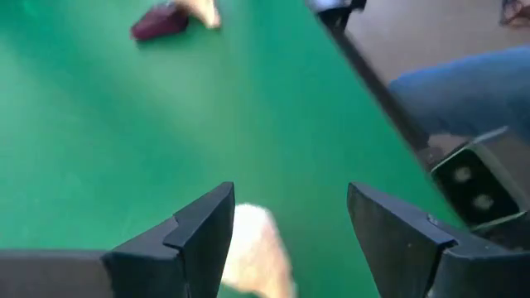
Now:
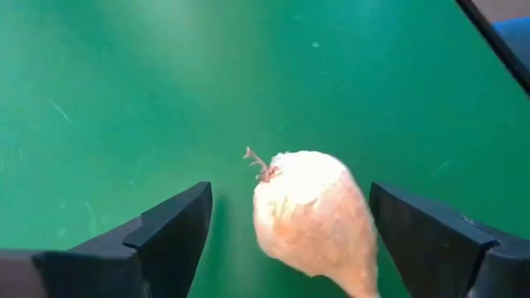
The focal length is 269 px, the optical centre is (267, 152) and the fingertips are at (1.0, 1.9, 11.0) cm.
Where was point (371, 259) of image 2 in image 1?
[285, 278]
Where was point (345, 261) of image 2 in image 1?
[262, 281]
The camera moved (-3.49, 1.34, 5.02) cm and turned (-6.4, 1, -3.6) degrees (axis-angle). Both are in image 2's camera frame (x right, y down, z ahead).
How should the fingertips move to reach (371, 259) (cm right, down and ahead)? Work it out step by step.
Match in image 1: (285, 278)
Lens distortion: small
Without the rotation = (285, 278) rotated by (6.4, -1, 3.6) degrees = (273, 244)
Parallax in x = 273 - 371 = -98 px
Pixels from centre = 273 - 267 = 6 px
Depth = (focal length × move right - pixels from centre × move ahead) / parallax = (269 × (-3.49) - 6 × 5.02) / (-98) = (-938.81 - 30.12) / (-98) = -968.93 / (-98) = 9.9 cm
Right of the camera = (x - centre x) × depth / focal length = (371 - 267) × 9.9 / 269 = 3.8 cm
Down from the camera = (y - centre y) × depth / focal length = (259 - 152) × 9.9 / 269 = 3.9 cm
Offset = (right, down, depth) - fingertips = (3.8, 3.9, 9.9) - (1.0, 1.9, 11.0) = (2.8, 2.0, -1.1) cm
Between the fingers? maybe
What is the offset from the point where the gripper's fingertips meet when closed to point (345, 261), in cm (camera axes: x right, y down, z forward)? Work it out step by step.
Match in image 1: (262, 281)
Lens distortion: small
Without the rotation = (262, 281) rotated by (6.4, -1, 3.6) degrees = (251, 245)
Parallax in x = 251 - 345 = -94 px
Pixels from centre = 251 - 267 = -16 px
Depth = (focal length × move right - pixels from centre × move ahead) / parallax = (269 × (-3.49) - (-16) × 5.02) / (-94) = (-938.81 - (-80.32)) / (-94) = -858.49 / (-94) = 9.1 cm
Right of the camera = (x - centre x) × depth / focal length = (345 - 267) × 9.1 / 269 = 2.6 cm
Down from the camera = (y - centre y) × depth / focal length = (261 - 152) × 9.1 / 269 = 3.7 cm
Offset = (right, down, depth) - fingertips = (2.6, 3.7, 9.1) - (1.0, 1.9, 11.0) = (1.6, 1.8, -1.9) cm
Between the fingers? maybe
